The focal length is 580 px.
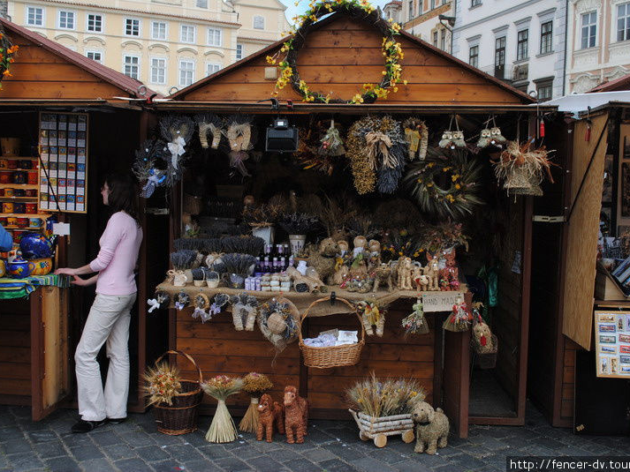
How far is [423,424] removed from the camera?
481 cm

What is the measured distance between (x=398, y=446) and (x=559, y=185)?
2872 mm

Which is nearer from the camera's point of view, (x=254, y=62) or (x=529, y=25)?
(x=254, y=62)

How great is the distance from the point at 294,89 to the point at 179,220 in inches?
67.7

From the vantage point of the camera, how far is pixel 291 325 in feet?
16.0

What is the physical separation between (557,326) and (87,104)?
4.69 metres

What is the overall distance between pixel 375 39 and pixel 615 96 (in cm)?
223

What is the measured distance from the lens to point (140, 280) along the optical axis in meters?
5.58

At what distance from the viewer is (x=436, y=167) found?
17.6 ft

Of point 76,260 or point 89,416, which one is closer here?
point 89,416

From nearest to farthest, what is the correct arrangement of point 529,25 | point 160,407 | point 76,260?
point 160,407
point 76,260
point 529,25

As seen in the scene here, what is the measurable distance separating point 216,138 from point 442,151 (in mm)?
2058

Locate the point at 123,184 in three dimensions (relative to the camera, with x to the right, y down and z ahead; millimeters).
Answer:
(-1709, -457, 5193)

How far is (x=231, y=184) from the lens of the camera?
6.65m

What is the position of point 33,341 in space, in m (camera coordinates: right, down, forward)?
(-2.46, 0.93, 5.10)

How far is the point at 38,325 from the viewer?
201 inches

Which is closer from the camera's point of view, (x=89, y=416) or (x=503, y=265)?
(x=89, y=416)

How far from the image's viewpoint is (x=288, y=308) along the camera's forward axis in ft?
16.1

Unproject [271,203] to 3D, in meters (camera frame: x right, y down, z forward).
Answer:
(-0.46, -0.35, 6.14)

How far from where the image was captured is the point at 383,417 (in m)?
4.91

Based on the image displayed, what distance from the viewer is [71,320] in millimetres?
5695

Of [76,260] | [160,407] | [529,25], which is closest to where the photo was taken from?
[160,407]

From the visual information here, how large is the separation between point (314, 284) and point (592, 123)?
2.78 m
